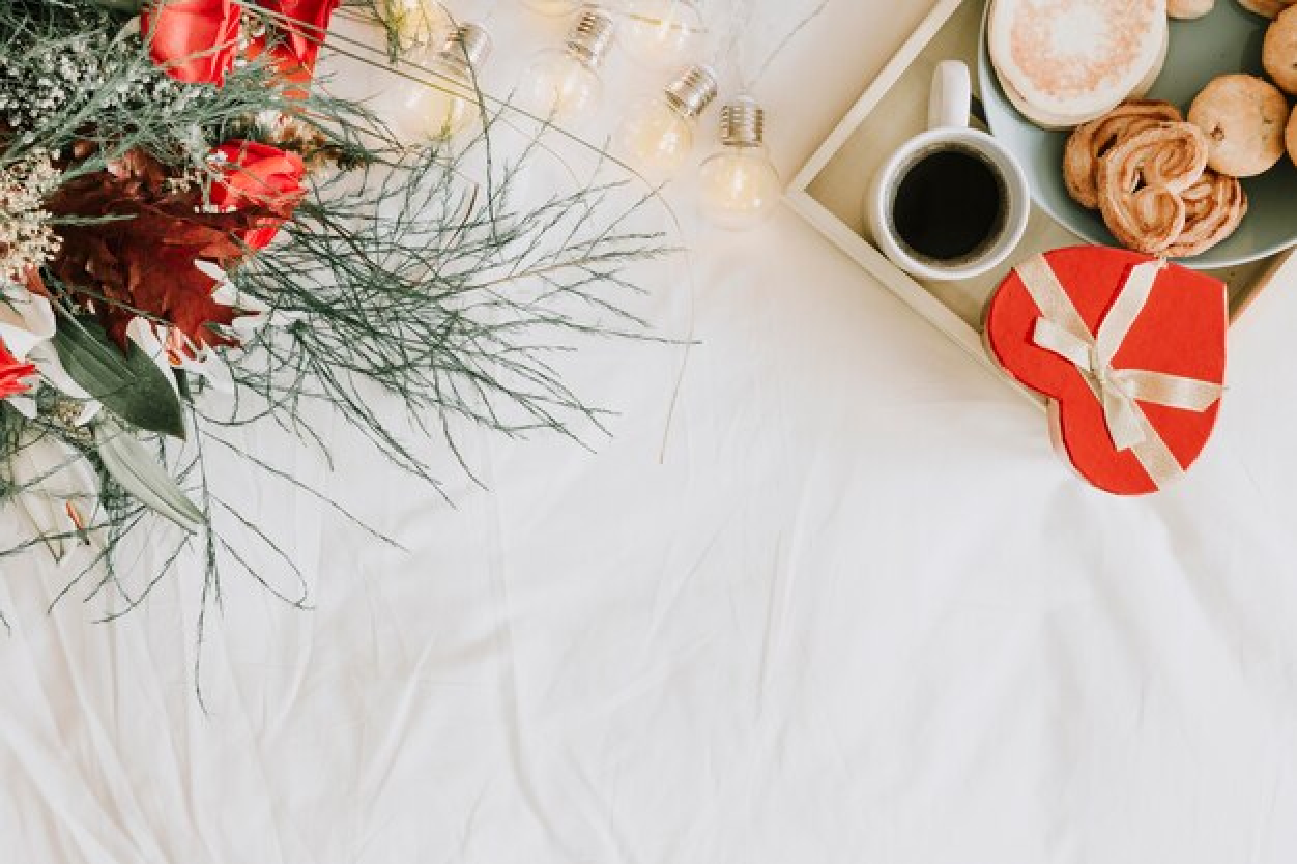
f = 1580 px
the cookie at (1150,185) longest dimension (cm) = 7.0
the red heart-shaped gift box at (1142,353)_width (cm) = 13.1
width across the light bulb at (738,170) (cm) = 4.2
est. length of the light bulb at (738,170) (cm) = 7.2
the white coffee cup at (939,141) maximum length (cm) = 11.2
